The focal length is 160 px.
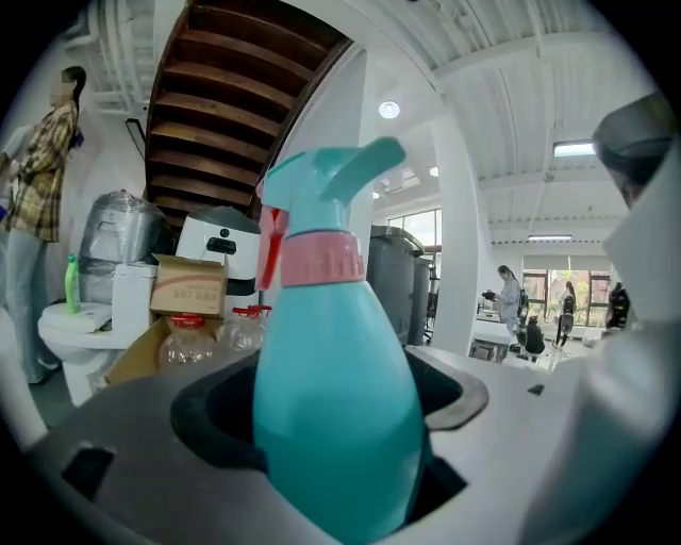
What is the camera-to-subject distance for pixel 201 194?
4.184 ft

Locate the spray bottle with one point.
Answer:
(332, 405)

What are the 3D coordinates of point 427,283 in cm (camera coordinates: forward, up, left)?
(130.7, -11.1, -76.6)

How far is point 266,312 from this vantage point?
2.451 ft

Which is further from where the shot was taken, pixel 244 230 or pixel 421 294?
pixel 421 294

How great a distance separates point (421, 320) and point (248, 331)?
1.27m

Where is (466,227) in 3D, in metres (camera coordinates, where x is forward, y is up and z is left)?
(0.856, 0.283, -0.813)

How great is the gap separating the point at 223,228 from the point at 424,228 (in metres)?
7.45

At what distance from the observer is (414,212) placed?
21.923 feet

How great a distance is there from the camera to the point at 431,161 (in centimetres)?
394.1

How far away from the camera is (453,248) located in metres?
0.92

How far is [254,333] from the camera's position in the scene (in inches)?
23.38

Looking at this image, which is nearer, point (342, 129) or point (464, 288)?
point (342, 129)

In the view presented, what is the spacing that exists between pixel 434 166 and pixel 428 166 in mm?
205

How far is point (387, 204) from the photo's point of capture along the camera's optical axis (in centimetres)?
737.3

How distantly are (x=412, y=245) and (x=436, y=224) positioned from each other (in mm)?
6703

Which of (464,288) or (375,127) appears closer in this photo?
(375,127)

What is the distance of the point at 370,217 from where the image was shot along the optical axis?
50.4cm
